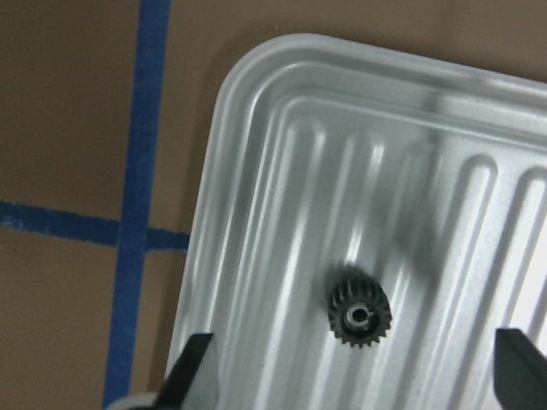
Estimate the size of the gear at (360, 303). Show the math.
Actual size ≈ 2.4 cm
Opposite edges: (360, 276), (360, 347)
Size in pixels = 347 - 276 = 71 px
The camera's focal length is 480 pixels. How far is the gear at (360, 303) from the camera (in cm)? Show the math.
Depth = focal length · actual size / size in pixels = 480 · 2.4 / 71 = 16.2 cm
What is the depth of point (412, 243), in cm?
16.9
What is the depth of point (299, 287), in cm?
17.3
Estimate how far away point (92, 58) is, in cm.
16.1
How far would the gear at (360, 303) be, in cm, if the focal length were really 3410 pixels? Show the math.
Depth = focal length · actual size / size in pixels = 3410 · 2.4 / 71 = 115.3 cm
